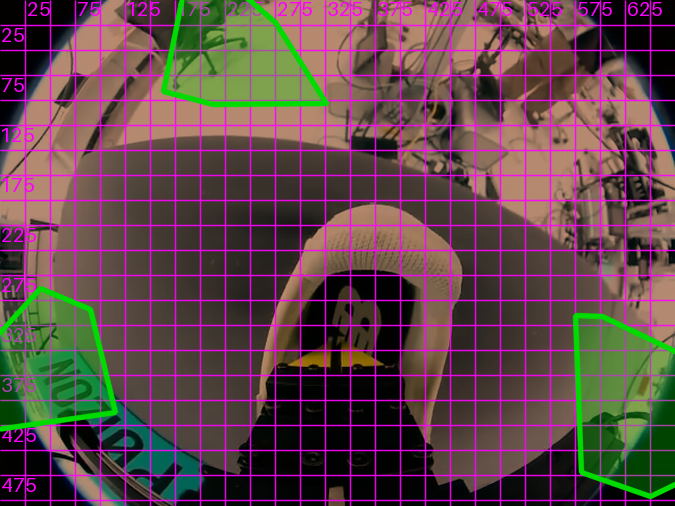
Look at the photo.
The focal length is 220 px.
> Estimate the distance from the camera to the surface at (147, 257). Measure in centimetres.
17.1 centimeters
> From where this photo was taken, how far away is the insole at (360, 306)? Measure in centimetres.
12.1 centimeters
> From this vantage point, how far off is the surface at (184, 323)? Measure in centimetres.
16.6 centimeters
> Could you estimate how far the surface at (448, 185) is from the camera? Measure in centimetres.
17.2 centimeters
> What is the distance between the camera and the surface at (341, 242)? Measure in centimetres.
8.0 centimeters
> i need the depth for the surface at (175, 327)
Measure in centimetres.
16.6 centimeters
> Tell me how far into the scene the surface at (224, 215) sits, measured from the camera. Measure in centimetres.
17.2 centimeters
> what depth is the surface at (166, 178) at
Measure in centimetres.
17.7 centimeters
